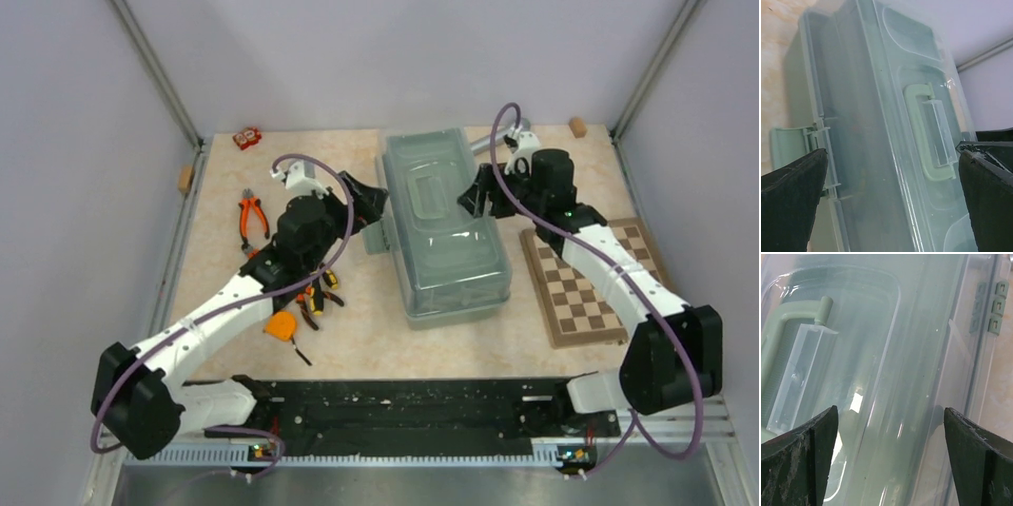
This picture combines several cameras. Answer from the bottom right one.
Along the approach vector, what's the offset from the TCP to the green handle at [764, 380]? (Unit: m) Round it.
Still 0.03 metres.
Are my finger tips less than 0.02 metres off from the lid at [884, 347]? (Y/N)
N
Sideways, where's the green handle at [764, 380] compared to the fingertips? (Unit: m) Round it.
It's 0.10 metres left.
